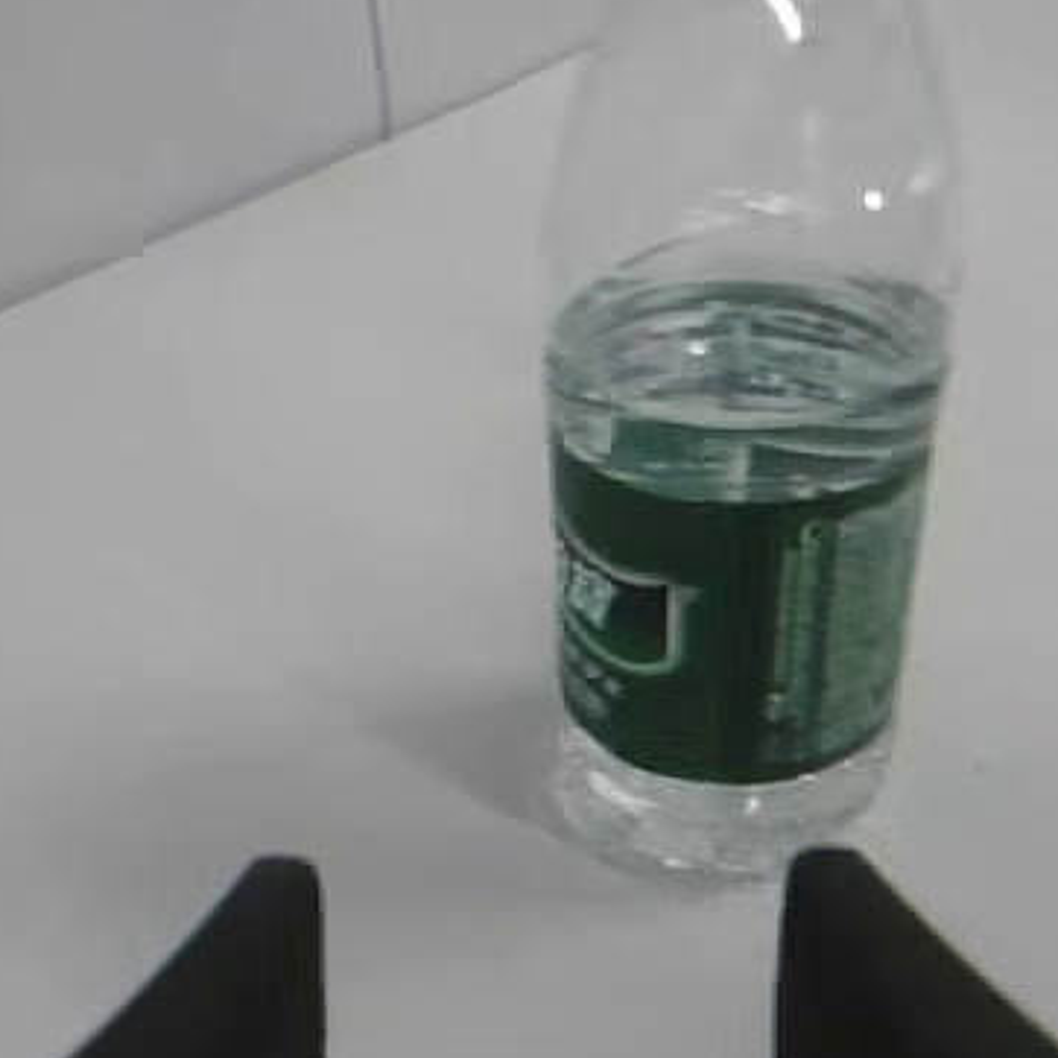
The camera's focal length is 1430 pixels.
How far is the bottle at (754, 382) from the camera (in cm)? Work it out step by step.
Physical size: about 5.7 cm
Opposite edges: (545, 382), (945, 382)
Size in the image = 945 - 545 = 400 px
Distance from the camera = focal length * physical size / size in the image = 1430 * 5.7 / 400 = 20.4 cm
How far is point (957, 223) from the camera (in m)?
0.47
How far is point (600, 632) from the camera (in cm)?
22.4
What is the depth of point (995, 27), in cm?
63.4
